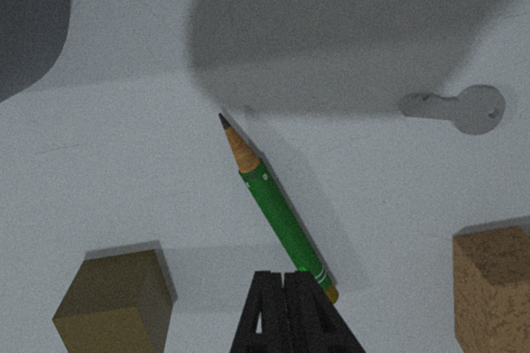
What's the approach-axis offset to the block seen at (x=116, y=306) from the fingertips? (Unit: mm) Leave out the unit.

51

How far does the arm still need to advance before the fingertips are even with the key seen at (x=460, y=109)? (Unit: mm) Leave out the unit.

80

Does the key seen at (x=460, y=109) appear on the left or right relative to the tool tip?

right

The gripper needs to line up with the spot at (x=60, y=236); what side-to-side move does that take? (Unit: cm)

left 9.1

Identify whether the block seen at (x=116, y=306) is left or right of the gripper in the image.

left

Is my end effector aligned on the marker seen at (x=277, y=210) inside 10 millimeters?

No

